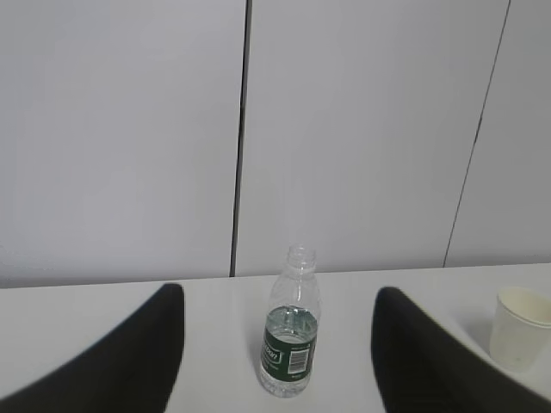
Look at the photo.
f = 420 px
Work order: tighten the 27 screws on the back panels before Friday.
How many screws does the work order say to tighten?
The work order says to tighten 27 screws.
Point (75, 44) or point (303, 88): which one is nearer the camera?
point (75, 44)
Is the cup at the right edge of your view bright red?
No, the cup at the right edge is white or cream.
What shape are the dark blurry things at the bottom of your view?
They are slanted, rounded finger-like shapes that lean in toward each other.
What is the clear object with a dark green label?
It is a transparent bottle.
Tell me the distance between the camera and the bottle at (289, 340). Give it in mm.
roughly 439 mm
